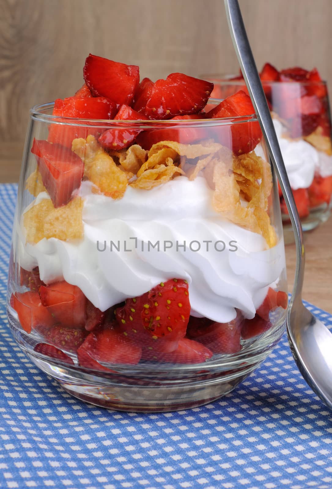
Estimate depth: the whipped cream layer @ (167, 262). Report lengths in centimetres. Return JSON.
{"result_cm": 28.5}
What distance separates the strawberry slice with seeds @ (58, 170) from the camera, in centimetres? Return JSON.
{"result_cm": 29.6}
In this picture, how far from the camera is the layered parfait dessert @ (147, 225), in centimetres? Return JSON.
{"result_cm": 28.6}
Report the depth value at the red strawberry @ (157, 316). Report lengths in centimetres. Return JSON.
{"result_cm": 28.4}
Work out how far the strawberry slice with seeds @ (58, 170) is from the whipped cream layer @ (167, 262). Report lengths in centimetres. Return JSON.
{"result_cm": 4.9}
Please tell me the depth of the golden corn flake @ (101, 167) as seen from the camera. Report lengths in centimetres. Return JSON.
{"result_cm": 28.8}
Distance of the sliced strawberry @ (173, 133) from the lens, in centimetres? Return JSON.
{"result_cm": 28.7}
